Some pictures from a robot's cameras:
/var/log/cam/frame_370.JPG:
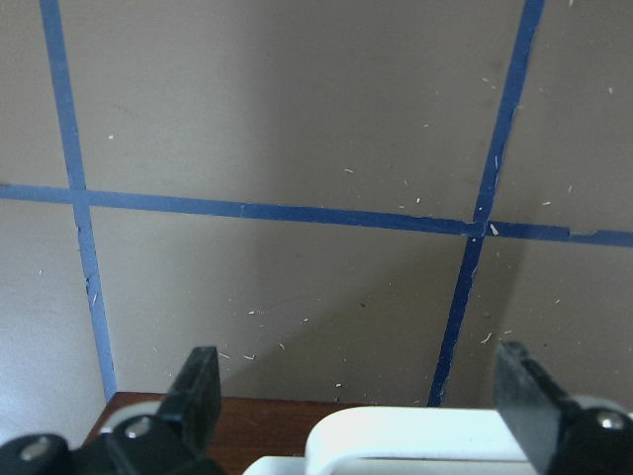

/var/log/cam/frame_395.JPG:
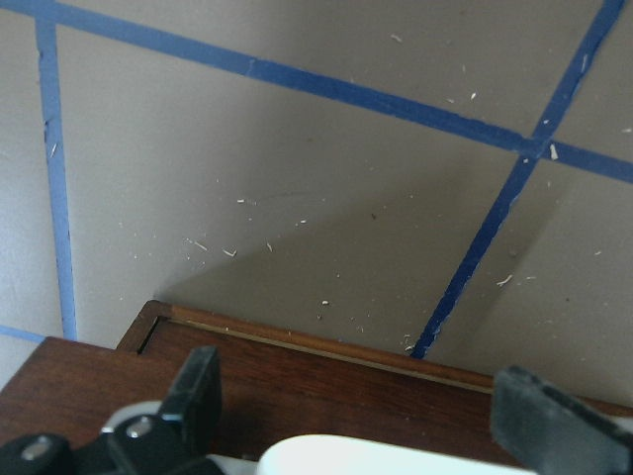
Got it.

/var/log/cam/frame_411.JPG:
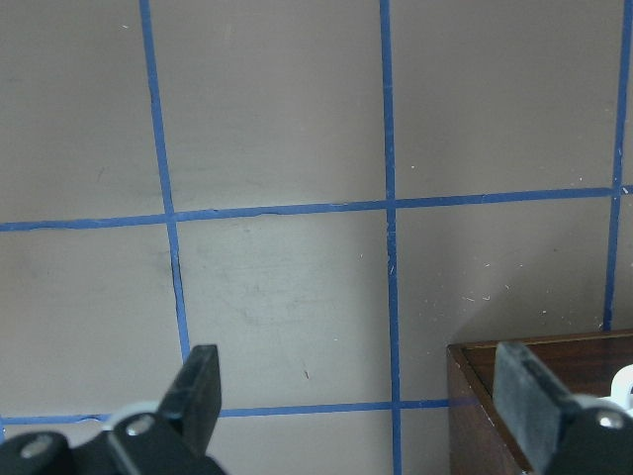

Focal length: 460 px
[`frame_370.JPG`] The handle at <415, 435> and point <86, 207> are 0.23 meters apart.
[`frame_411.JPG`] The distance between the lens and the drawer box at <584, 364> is 0.46 meters.
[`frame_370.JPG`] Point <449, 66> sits 0.24 meters from the camera.
